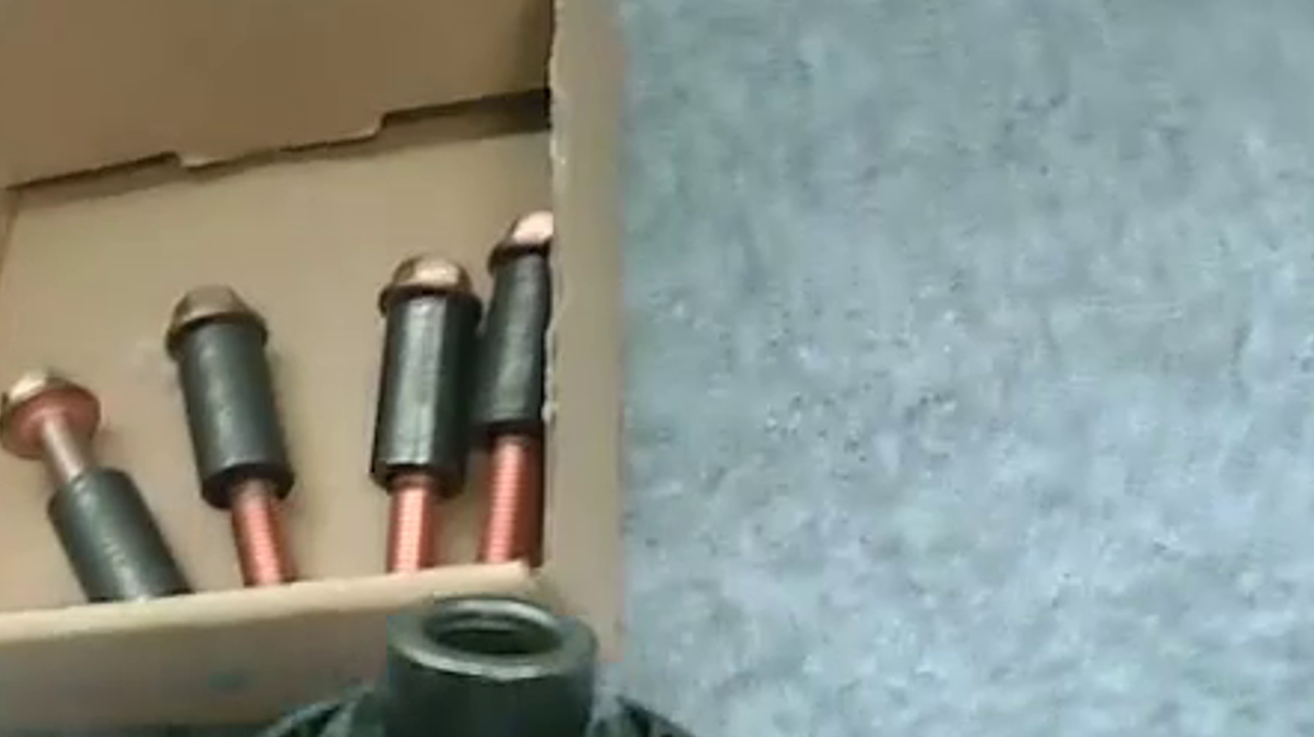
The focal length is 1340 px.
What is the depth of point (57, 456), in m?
0.266
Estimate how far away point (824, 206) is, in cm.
26.1
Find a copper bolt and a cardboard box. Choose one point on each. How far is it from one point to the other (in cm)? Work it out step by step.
Copper bolt: at (49, 414), depth ≈ 27.1 cm
Cardboard box: at (274, 87), depth ≈ 29.0 cm
Offset across the image ≈ 8.3 cm
Depth offset = 29.0 - 27.1 = 1.9 cm
Total distance = √(offset across the image² + depth offset²) = √(8.3² + 1.9²) = 8.5 cm
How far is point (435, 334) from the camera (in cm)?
25.1
